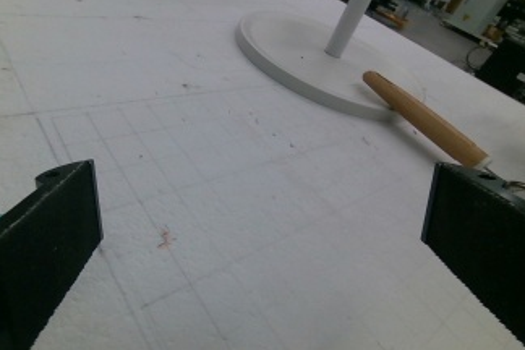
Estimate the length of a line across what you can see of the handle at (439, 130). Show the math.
Physical size ≈ 12.3 cm
Opposite edges: (367, 73), (483, 166)
Apparent size = √((483 - 367)² + (166 - 73)²) = 149 px
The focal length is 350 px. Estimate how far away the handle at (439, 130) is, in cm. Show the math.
Depth = focal length × physical size / apparent size = 350 × 12.3 / 149 = 28.9 cm
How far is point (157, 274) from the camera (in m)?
0.137
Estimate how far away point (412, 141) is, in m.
0.298
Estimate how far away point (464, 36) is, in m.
3.944
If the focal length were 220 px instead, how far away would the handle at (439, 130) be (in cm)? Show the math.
Depth = focal length × physical size / apparent size = 220 × 12.3 / 149 = 18.2 cm
